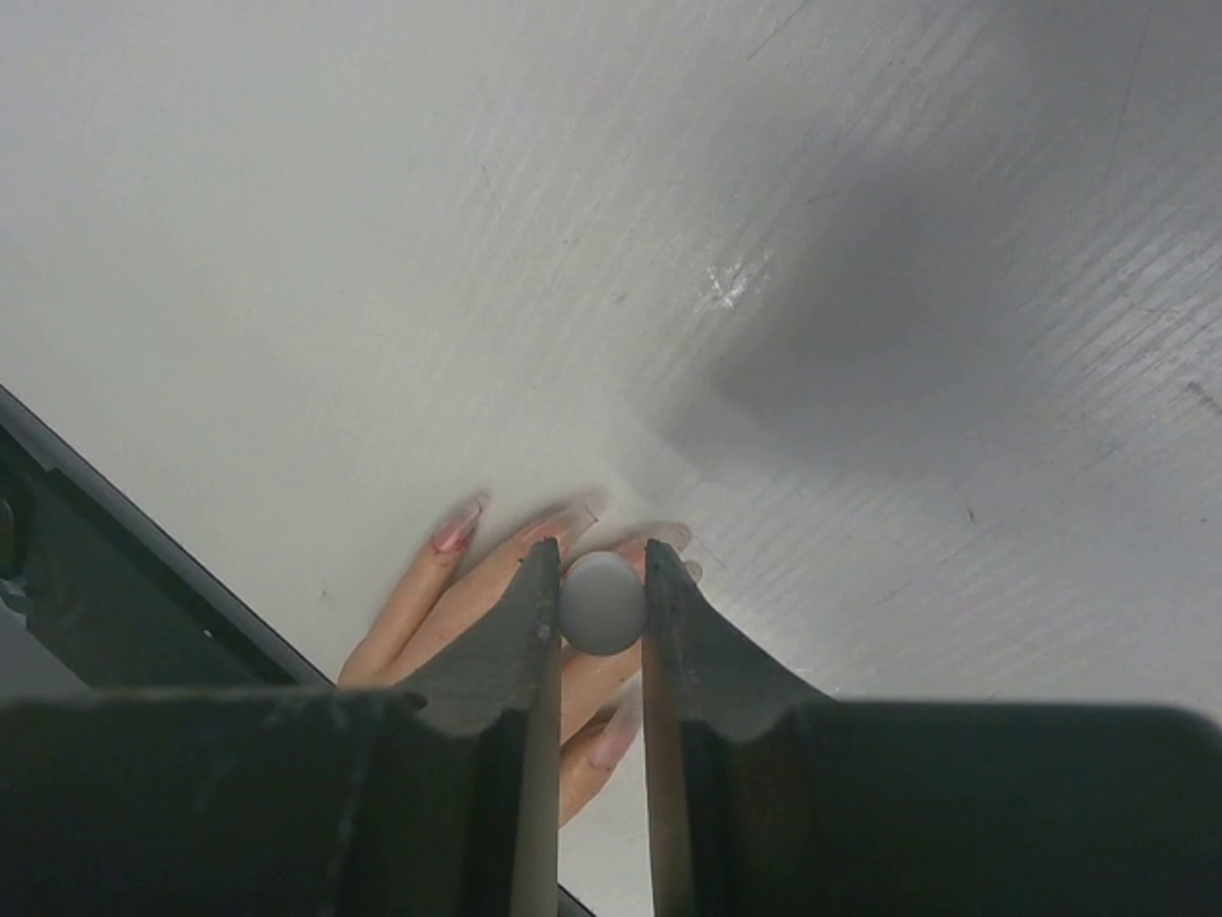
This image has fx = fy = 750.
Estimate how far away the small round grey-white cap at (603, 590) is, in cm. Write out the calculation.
Actual size ≈ 1.8 cm
Edges: (603, 553), (603, 654)
Size in pixels = 654 - 553 = 101 px
Distance from the camera = focal length × actual size / size in pixels = 750 × 1.8 / 101 = 13.4 cm
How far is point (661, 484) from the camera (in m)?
0.18
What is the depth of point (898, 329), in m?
0.14
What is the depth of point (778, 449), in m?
0.16
